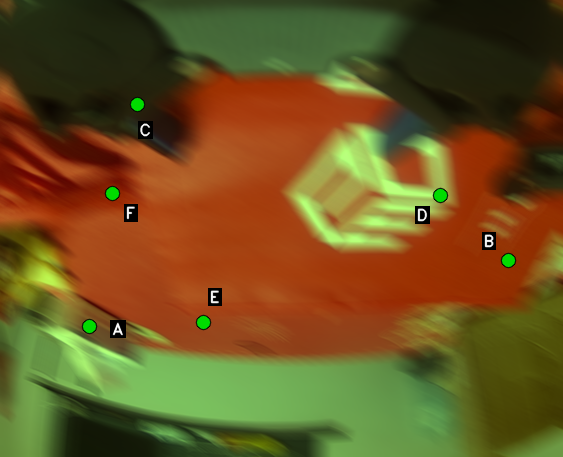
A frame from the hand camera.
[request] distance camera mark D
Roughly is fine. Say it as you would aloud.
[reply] Seventeen centimetres
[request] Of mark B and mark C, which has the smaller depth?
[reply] Mark C
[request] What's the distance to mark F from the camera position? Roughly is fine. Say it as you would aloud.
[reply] Fifteen centimetres
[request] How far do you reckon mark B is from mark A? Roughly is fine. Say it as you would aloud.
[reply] Fifty-two centimetres
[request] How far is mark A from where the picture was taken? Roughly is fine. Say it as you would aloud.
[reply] Thirty-four centimetres
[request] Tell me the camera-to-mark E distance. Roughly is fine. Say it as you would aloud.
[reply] Thirty-eight centimetres
